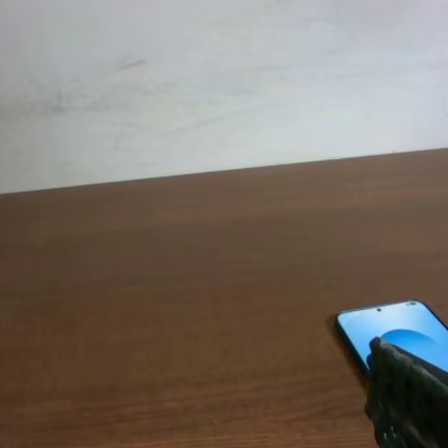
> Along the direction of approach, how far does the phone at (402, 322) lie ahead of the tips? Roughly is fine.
18 cm.
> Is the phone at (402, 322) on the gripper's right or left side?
Right.
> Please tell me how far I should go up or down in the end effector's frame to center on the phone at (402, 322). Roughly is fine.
13 cm down.
